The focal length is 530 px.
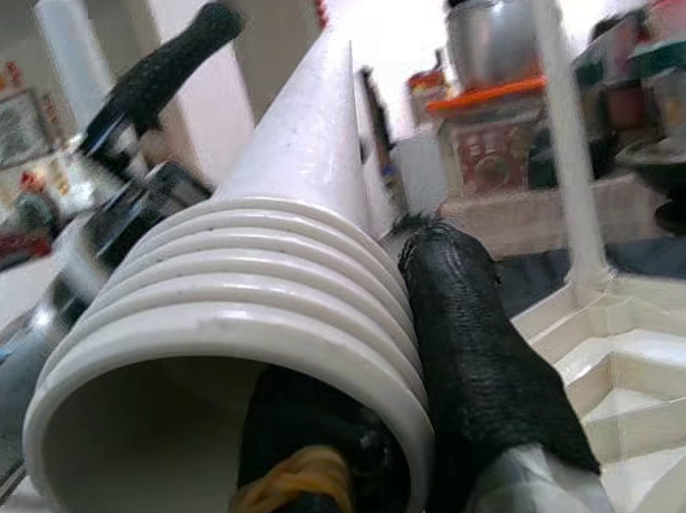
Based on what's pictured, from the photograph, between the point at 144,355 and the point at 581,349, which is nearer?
the point at 144,355

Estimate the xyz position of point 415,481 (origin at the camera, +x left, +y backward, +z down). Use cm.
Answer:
(-0.9, -6.5, 2.8)

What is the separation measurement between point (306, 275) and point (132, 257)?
0.027 metres

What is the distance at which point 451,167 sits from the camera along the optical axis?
129.3 centimetres

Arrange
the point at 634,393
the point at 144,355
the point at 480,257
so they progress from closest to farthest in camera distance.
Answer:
1. the point at 144,355
2. the point at 480,257
3. the point at 634,393

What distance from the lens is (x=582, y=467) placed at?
63mm

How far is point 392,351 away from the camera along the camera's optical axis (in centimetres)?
6.2

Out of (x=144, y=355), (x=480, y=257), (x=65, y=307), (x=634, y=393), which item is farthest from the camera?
(x=634, y=393)

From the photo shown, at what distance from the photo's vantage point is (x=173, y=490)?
7.9 cm

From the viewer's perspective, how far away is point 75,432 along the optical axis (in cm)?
6.9

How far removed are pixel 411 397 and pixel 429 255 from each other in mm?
26

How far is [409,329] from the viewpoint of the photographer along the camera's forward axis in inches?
2.76

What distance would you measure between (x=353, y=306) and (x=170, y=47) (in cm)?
19.7

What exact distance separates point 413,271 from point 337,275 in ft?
0.058

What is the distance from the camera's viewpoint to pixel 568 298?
62.9 cm

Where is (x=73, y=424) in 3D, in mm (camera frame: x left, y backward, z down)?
(35, -69, 22)

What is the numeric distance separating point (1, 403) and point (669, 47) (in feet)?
3.427

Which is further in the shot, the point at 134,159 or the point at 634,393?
the point at 634,393

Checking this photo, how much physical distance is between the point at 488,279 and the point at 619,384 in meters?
0.505

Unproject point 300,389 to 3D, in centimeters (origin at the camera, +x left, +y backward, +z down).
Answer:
(0.5, -6.2, 1.6)

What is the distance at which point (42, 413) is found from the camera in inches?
2.45

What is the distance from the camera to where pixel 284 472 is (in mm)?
64

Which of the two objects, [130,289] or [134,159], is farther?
[134,159]
